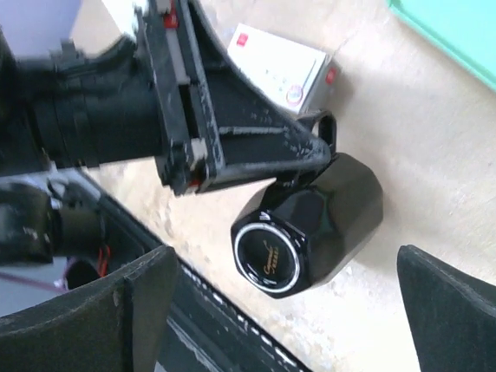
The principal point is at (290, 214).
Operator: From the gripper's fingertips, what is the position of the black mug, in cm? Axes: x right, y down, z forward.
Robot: (1.3, -1.2, 7.2)
